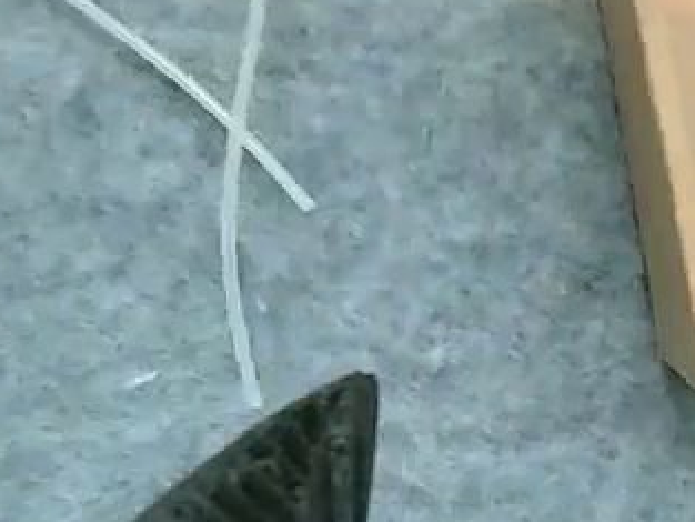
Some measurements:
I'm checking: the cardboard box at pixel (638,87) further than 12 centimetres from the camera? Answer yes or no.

Yes.

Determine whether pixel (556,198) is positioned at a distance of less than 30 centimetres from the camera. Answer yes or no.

Yes.

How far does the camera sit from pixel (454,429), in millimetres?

231 millimetres.

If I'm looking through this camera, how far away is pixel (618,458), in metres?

0.229 metres.

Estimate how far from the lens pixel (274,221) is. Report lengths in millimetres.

229 millimetres.

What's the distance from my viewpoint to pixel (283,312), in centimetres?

23.1 centimetres.

